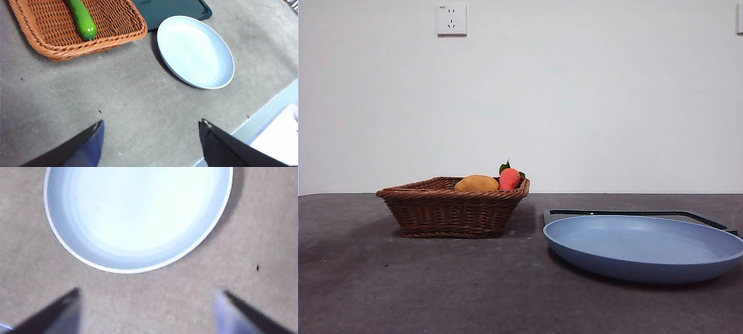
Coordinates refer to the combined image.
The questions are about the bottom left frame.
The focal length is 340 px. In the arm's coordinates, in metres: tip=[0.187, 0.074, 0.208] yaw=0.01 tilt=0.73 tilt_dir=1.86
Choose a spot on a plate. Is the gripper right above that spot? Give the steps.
Plate: at (147, 182)
Going straight down, the gripper lands at: (201, 333)
Error right in the picture ~ -0.050 m
Error up in the picture ~ 0.156 m
Picture right, in the arm's axes = (cos(yaw), sin(yaw)) = (cos(0.01), sin(0.01)) = (1.000, 0.010)
Picture up, in the arm's axes = (-sin(yaw), cos(yaw)) = (-0.010, 1.000)
Move = error right * picture right + error up * picture up = -0.050 * (1.000, 0.010) + 0.156 * (-0.010, 1.000) = (-0.052, 0.155) m
New position = tip + move = (0.187, 0.074) + (-0.052, 0.155) = (0.135, 0.229) m
Length of the move = sqrt((-0.052)**2 + 0.155**2) = 0.163 m
Lined up (within 0.02 m)? 0.163 >= 0.02, so no
